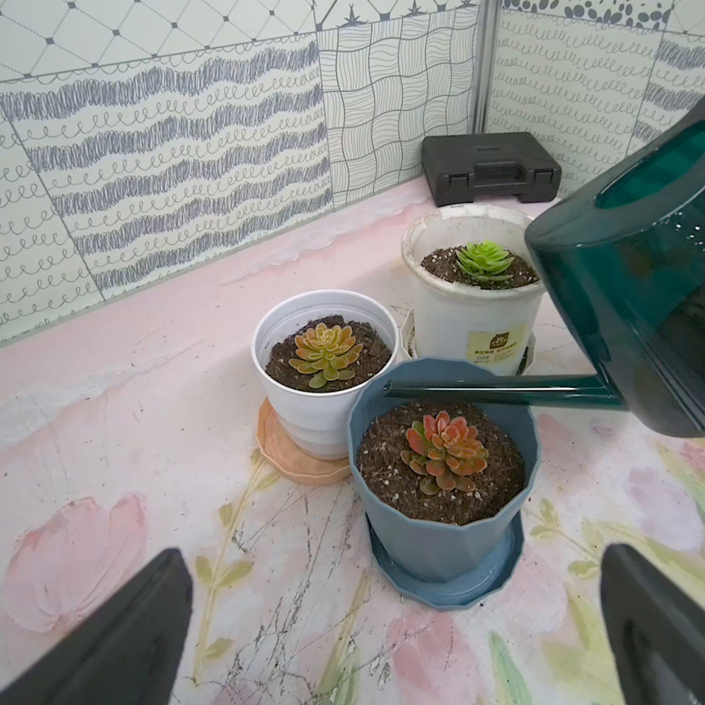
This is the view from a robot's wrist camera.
**50 centimetres forward along the gripper axis — would that still leave it short of the small white pot at (311,414)? Reply YES or NO.**
NO

**What's the z-distance of the green succulent at (482,260) from the camera in cm?**
About 46.0 centimetres

**Is the blue pot at (439,551) within a radius of 50 centimetres around the gripper fingertips? Reply YES or NO.**
YES

**How much lateral travel brings the tool tip in line with the green succulent at (482,260) in cm?**
Right: 9.3 centimetres

**sideways offset the small white pot at (311,414) vs gripper
In cm, please.**
Left: 6.9 centimetres

